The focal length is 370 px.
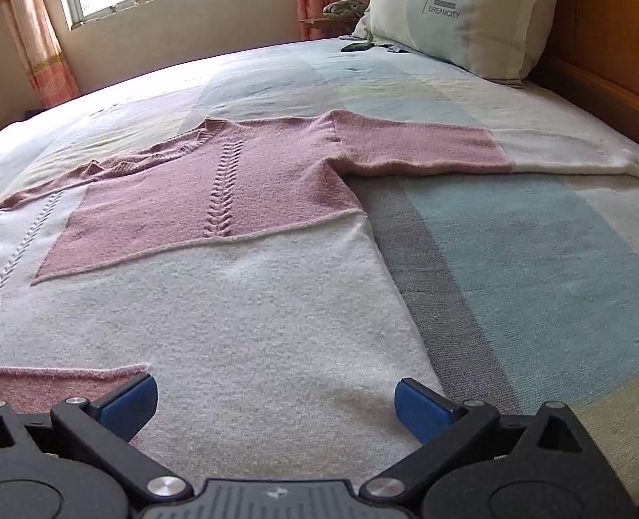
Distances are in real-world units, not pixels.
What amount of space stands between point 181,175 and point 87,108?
791mm

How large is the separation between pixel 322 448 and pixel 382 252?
136 mm

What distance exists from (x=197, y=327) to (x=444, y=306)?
141 millimetres

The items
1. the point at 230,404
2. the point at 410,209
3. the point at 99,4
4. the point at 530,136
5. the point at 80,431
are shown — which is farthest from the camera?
the point at 99,4

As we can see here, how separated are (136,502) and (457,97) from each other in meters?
0.62

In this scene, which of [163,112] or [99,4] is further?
[99,4]

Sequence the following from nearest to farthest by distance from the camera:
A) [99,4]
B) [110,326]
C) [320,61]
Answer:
1. [110,326]
2. [320,61]
3. [99,4]

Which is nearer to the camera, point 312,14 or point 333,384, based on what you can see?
point 333,384

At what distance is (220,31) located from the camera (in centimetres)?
206.7

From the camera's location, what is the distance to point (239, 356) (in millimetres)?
182

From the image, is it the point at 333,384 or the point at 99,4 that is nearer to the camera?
the point at 333,384

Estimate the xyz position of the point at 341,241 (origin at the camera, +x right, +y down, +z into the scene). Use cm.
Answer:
(1.4, -1.2, 24.4)

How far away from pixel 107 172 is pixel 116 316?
0.28 m

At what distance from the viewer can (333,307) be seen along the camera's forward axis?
0.20m

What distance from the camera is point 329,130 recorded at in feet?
1.29

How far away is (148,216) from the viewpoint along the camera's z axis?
0.979 ft

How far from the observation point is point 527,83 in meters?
0.63

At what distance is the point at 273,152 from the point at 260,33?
7.427 feet

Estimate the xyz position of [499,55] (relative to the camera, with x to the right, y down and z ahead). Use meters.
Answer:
(0.364, -0.407, 0.592)

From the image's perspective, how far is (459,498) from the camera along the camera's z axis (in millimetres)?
49

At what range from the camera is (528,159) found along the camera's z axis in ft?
1.08

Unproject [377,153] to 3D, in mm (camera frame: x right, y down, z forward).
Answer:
(57, -102, 344)

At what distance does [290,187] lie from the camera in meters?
0.31
